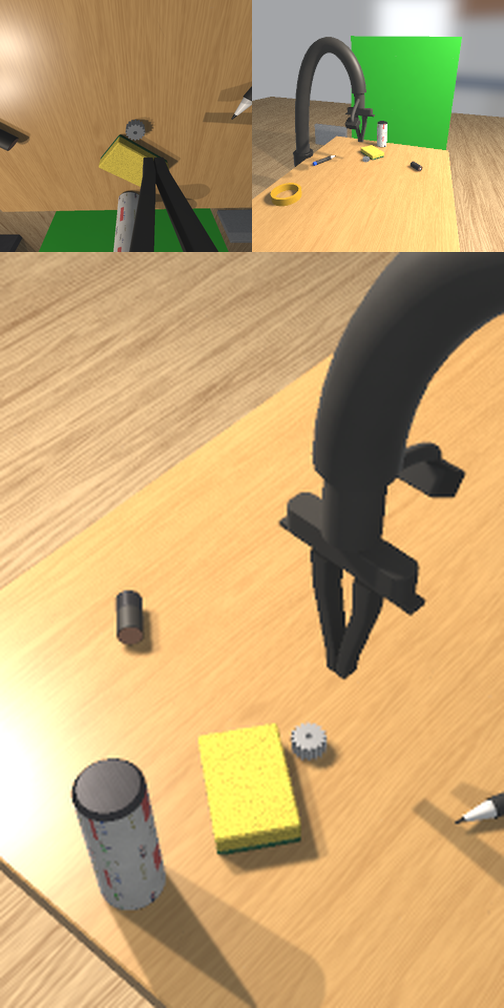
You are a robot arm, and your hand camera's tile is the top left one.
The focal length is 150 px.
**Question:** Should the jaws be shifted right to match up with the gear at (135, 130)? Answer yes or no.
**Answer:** no

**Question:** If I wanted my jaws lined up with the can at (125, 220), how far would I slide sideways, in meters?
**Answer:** left: 0.030

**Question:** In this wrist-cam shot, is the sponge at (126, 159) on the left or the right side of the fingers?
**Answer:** left

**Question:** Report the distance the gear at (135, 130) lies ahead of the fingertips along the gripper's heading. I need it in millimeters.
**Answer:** 85

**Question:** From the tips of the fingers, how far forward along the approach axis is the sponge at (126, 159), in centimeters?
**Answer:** 7.6

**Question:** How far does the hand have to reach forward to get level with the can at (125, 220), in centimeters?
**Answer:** 3.7

